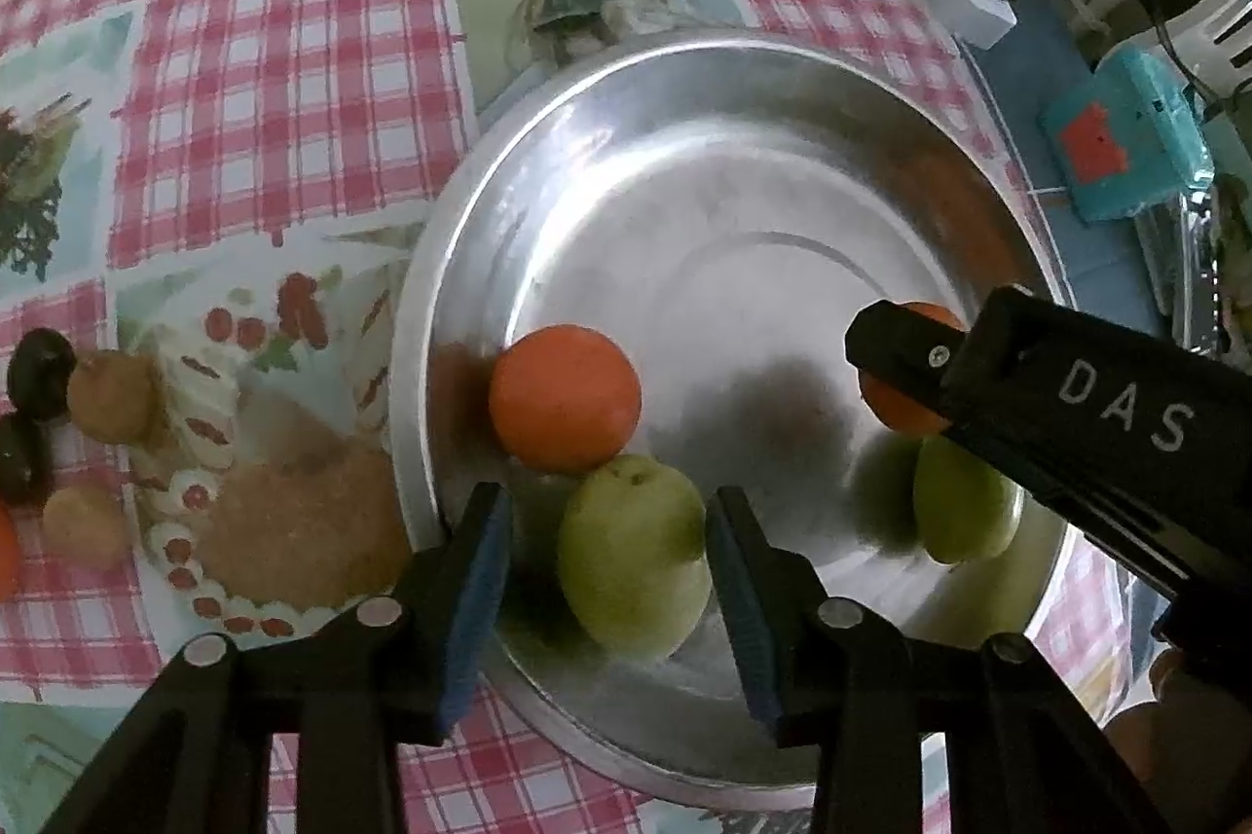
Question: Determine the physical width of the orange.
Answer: 36 millimetres.

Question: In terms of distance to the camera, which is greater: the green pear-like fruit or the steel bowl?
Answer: The steel bowl.

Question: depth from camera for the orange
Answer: 136 millimetres.

